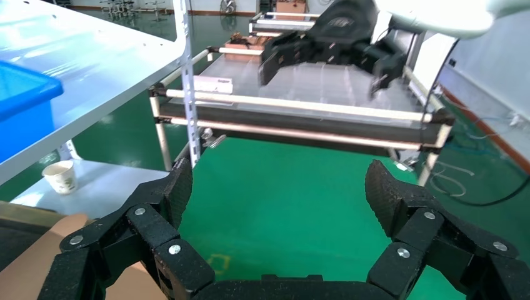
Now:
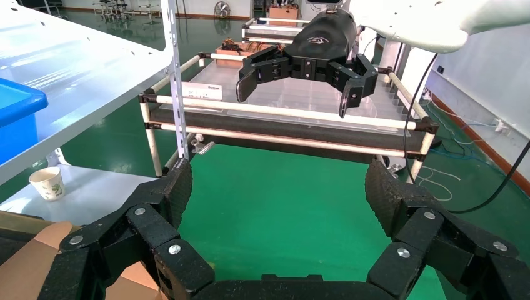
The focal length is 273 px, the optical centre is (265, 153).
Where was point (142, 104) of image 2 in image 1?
[151, 98]
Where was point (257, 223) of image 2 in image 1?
[272, 216]
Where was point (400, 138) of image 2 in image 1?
[414, 131]
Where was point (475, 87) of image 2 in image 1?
[489, 80]
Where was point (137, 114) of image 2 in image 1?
[146, 108]
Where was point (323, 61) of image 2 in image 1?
[347, 44]
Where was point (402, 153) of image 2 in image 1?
[416, 146]
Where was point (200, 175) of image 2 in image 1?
[212, 169]
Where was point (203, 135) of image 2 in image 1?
[212, 130]
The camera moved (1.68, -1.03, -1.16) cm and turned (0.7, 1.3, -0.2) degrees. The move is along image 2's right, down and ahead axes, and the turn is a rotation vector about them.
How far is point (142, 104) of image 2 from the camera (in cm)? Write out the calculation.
In image 1: (151, 98)
Lens distortion: small
Without the rotation = (151, 98) rotated by (-0.7, -1.3, 0.2) degrees = (144, 101)
Parallax in y = 101 - 104 = -3 px, too small to triangulate
Depth ≈ 105.5 cm
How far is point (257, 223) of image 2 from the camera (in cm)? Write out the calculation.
In image 1: (272, 216)
Lens distortion: small
Without the rotation = (272, 216) rotated by (-0.7, -1.3, 0.2) degrees = (266, 220)
Parallax in x = 266 - 257 = 9 px, too small to triangulate
Depth ≈ 59.5 cm
